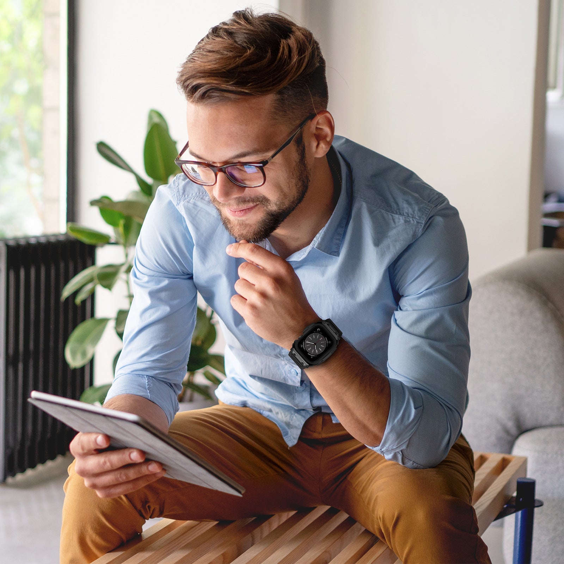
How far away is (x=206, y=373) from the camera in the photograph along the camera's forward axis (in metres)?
2.41

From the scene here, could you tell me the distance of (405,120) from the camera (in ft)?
8.68

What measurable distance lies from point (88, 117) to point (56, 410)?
2180mm

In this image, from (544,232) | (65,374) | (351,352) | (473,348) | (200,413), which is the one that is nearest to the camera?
(351,352)

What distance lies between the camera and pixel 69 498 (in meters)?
1.16

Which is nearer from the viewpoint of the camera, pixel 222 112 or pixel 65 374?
pixel 222 112

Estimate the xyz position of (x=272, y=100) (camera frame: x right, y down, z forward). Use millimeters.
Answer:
(-16, -316, 1156)

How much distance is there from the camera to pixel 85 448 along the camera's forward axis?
1007 millimetres

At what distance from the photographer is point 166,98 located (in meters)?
2.69

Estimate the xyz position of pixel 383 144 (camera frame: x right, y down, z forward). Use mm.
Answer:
(414, -560, 2699)

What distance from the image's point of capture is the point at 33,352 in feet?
8.30

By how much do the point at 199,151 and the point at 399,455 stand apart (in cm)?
63

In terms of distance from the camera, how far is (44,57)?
9.27ft

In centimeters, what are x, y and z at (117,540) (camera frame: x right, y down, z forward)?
(-29, 45, 116)

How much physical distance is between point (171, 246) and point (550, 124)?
3.72 m

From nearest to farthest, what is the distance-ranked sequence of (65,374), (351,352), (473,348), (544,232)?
(351,352) → (473,348) → (65,374) → (544,232)

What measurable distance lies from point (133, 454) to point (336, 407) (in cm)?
32

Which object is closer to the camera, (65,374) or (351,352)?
(351,352)

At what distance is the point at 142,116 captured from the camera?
2.75 metres

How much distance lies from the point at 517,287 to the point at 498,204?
710mm

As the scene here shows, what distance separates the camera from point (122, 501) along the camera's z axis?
1.14 meters

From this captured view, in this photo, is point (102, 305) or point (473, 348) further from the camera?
point (102, 305)

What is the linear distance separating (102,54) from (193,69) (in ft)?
6.06
